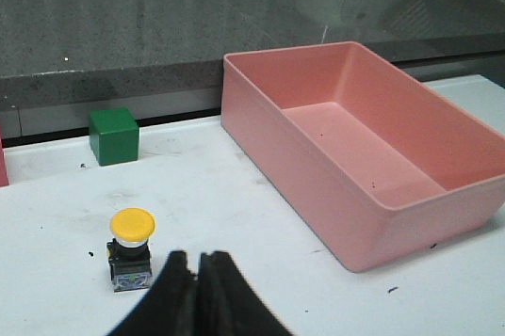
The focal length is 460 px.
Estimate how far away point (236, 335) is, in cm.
7.9
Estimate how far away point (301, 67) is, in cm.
67.7
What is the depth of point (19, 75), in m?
0.51
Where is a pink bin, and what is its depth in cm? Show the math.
Location: (388, 169)
Opposite edges: (288, 48), (453, 235)
Size in pixels = sqrt((453 - 288)^2 + (235 - 48)^2) = 249 px
Actual size ≈ 32.0 cm
Depth = focal length * actual size / size in pixels = 460 * 32.0 / 249 = 59.1 cm
